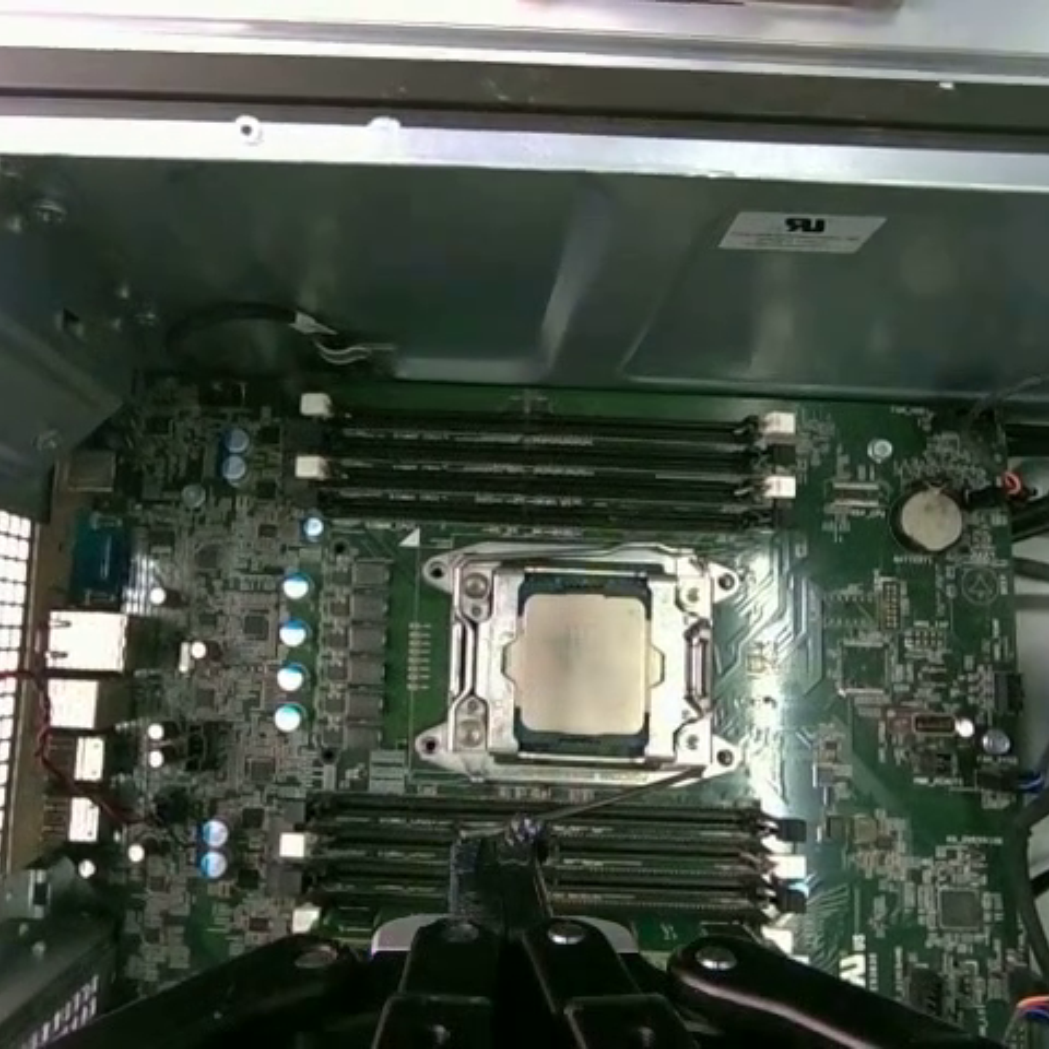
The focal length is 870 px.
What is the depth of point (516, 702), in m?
0.274
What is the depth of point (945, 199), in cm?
14.8
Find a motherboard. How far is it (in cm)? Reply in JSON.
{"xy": [442, 610], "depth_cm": 28.4}
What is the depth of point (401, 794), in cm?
27.6
